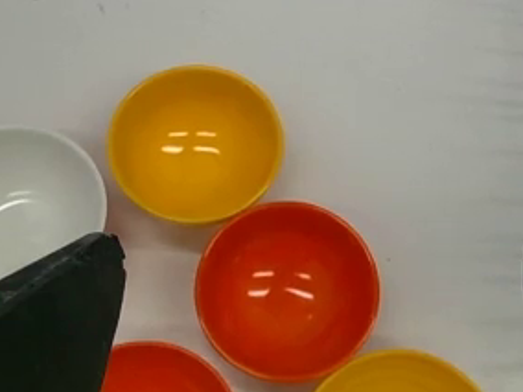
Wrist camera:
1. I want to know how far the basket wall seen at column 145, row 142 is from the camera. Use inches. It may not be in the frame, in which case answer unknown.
unknown
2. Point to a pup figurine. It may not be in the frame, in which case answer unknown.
unknown
